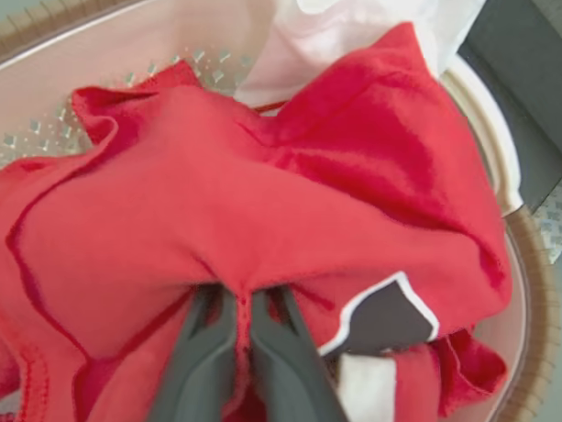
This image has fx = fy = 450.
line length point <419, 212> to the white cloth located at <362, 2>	85 millimetres
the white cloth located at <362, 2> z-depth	164 millimetres
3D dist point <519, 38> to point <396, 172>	264 millimetres
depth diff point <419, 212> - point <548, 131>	-242 millimetres
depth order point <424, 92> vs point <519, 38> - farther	Point <519, 38>
